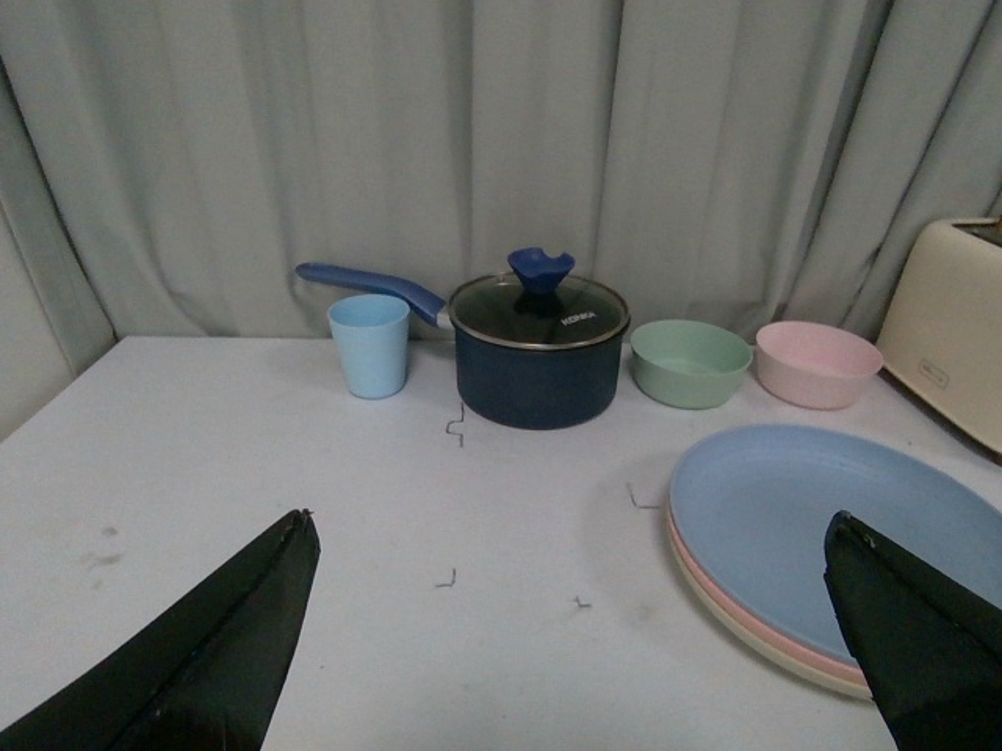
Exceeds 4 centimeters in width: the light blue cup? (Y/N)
Y.
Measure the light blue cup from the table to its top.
8.6 centimeters.
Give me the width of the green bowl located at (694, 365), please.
11.1 centimeters.
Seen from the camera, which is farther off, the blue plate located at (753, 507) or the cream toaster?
The cream toaster.
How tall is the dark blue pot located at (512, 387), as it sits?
8.1 centimeters.
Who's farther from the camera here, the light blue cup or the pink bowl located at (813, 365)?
The pink bowl.
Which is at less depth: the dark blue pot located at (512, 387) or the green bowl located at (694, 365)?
The dark blue pot.
